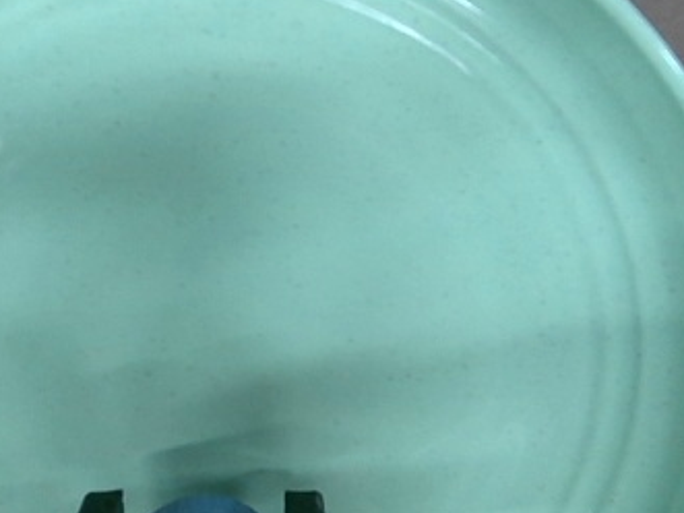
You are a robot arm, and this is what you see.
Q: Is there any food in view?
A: No, none.
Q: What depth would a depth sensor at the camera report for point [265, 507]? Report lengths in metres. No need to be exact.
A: 0.17 m.
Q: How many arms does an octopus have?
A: Eight arms.
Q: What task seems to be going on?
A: The gripper seems to be holding or moving something blue just above the dish, though the exact task isn't clear.
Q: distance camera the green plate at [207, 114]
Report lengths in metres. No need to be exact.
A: 0.15 m.
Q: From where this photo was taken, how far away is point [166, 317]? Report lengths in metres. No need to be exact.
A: 0.16 m.
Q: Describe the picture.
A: A close-up from above of a smooth, pale green round dish with a raised rim, with two dark gripper tips and a rounded blue shape at the bottom edge.
